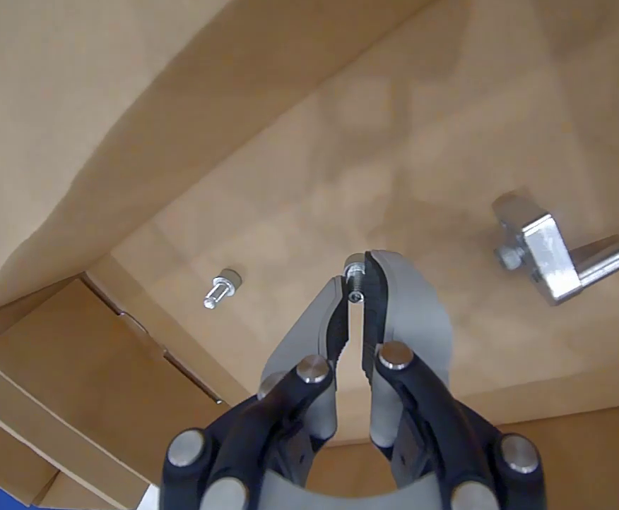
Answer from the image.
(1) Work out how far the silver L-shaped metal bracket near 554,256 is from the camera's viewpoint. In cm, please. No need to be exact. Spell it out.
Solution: Ten centimetres
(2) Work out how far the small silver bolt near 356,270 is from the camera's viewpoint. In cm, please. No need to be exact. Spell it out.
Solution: Twelve centimetres
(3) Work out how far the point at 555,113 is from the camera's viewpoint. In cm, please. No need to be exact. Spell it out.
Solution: Ten centimetres
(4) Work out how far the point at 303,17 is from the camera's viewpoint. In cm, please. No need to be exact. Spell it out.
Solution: Seven centimetres
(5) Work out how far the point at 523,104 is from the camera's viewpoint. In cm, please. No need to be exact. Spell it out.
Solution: Ten centimetres
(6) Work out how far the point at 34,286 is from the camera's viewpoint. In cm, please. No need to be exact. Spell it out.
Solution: Eighteen centimetres
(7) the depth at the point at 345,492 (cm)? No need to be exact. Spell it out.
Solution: Twenty centimetres
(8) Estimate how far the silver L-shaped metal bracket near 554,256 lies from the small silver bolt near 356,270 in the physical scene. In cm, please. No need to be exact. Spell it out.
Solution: Seven centimetres
